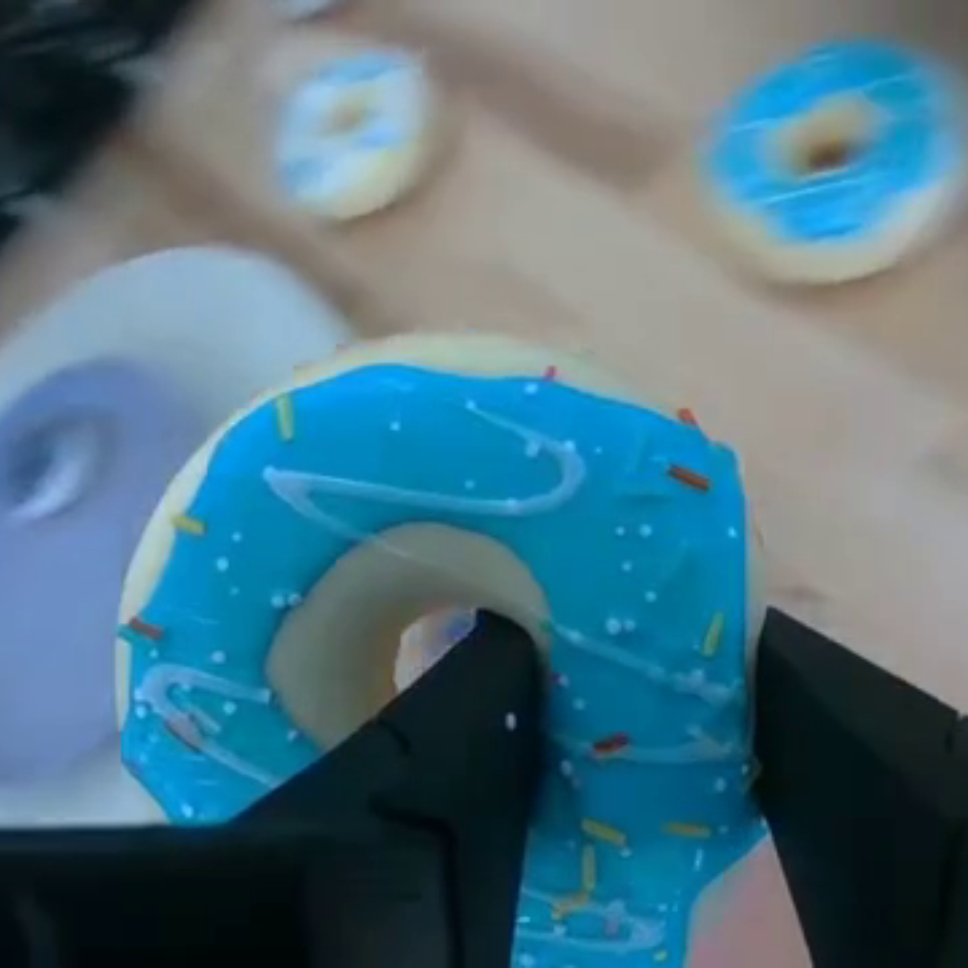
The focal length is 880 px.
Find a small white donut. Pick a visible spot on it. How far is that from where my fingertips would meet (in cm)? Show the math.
Where the fingertips would meet: pixel (639, 638), depth ≈ 10.9 cm
Small white donut: pixel (356, 111), depth ≈ 37.7 cm
Ahead = object depth - fingertip depth = 37.7 - 10.9 = 26.8 cm
Right of the fingertips ≈ -9.6 cm
Down from the fingertips ≈ -18.1 cm
Total distance = √(ahead² + right² + down²) = √(26.8² + (-9.6)² + (-18.1)²) = 33.7 cm
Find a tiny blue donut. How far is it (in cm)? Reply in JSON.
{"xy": [840, 165], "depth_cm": 26.9}
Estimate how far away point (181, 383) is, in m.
0.415
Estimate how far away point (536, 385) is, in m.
0.091
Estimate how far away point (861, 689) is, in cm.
8.1
